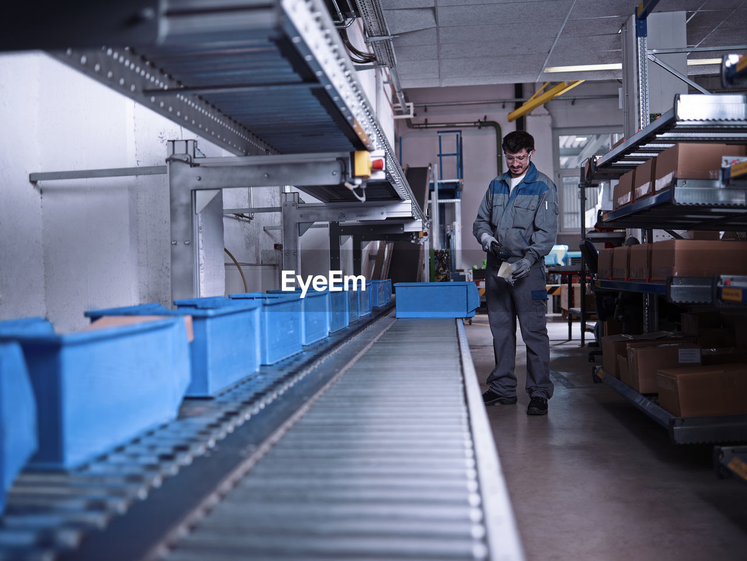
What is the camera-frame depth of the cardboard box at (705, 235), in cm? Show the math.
Edge pixels: (688, 234), (720, 235)
Real size parallel to the image plane ~ 25.6 cm
Size in pixels = sqrt((720 - 688)**2 + (235 - 234)**2) = 32 px
Focal length ~ 560 px
Depth = focal length * real size / size in pixels = 560 * 25.6 / 32 = 448.0 cm
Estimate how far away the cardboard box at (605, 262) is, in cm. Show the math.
Edge pixels: (606, 248), (604, 279)
Real size parallel to the image plane ~ 22.8 cm
Size in pixels = sqrt((606 - 604)**2 + (279 - 248)**2) = 31 px
Depth = focal length * real size / size in pixels = 560 * 22.8 / 31 = 411.9 cm
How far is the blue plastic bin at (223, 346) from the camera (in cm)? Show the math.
Edge pixels: (212, 296), (212, 396)
Real size parallel to the image plane ~ 24.8 cm
Size in pixels = 396 - 296 = 100 px
Depth = focal length * real size / size in pixels = 560 * 24.8 / 100 = 138.9 cm
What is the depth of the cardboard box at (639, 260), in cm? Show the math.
Edge pixels: (641, 243), (639, 281)
Real size parallel to the image plane ~ 21.6 cm
Size in pixels = sqrt((641 - 639)**2 + (281 - 243)**2) = 38 px
Depth = focal length * real size / size in pixels = 560 * 21.6 / 38 = 318.3 cm
